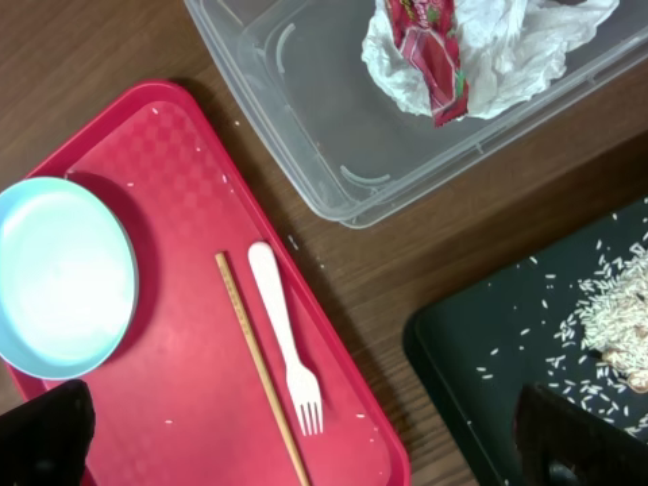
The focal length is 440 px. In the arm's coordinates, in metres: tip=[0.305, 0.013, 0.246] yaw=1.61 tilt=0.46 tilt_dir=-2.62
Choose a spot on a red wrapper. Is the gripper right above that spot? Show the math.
Red wrapper: pixel (434, 42)
Where the gripper would land: (377, 278)
Gap right in the image ≈ 0.038 m
Gap up in the image ≈ 0.164 m
Image right, in the arm's axes = (cos(yaw), sin(yaw)) = (cos(1.61), sin(1.61)) = (-0.039, 0.999)
Image up, in the arm's axes = (-sin(yaw), cos(yaw)) = (-0.999, -0.039)
Move = gap right × image right + gap up × image up = 0.038 × (-0.039, 0.999) + 0.164 × (-0.999, -0.039) = (-0.165, 0.032) m
Target = tip + move = (0.305, 0.013) + (-0.165, 0.032) = (0.140, 0.045) m
Distance to move = √((-0.165)² + 0.032²) = 0.168 m
Lined up (within 0.02 m)? 0.168 ≥ 0.02, so no
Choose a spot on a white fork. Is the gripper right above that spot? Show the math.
White fork: pixel (304, 392)
Where the gripper would land: (377, 278)
Gap right in the image ≈ -0.057 m
Gap up in the image ≈ -0.094 m
Image right, in the arm's axes = (cos(yaw), sin(yaw)) = (cos(1.61), sin(1.61)) = (-0.039, 0.999)
Image up, in the arm's axes = (-sin(yaw), cos(yaw)) = (-0.999, -0.039)
Move = gap right × image right + gap up × image up = -0.057 × (-0.039, 0.999) + (-0.094) × (-0.999, -0.039) = (0.096, -0.053) m
Target = tip + move = (0.305, 0.013) + (0.096, -0.053) = (0.401, -0.040) m
Distance to move = √(0.096² + (-0.053)²) = 0.110 m
Lined up (within 0.02 m)? 0.110 ≥ 0.02, so no
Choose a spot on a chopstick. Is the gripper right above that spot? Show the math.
Chopstick: pixel (220, 255)
Where the gripper would land: (377, 278)
Gap right in the image ≈ -0.131 m
Gap up in the image ≈ 0.015 m
Image right, in the arm's axes = (cos(yaw), sin(yaw)) = (cos(1.61), sin(1.61)) = (-0.039, 0.999)
Image up, in the arm's axes = (-sin(yaw), cos(yaw)) = (-0.999, -0.039)
Move = gap right × image right + gap up × image up = -0.131 × (-0.039, 0.999) + 0.015 × (-0.999, -0.039) = (-0.010, -0.131) m
Target = tip + move = (0.305, 0.013) + (-0.010, -0.131) = (0.295, -0.118) m
Distance to move = √((-0.010)² + (-0.131)²) = 0.131 m
Lined up (within 0.02 m)? 0.131 ≥ 0.02, so no
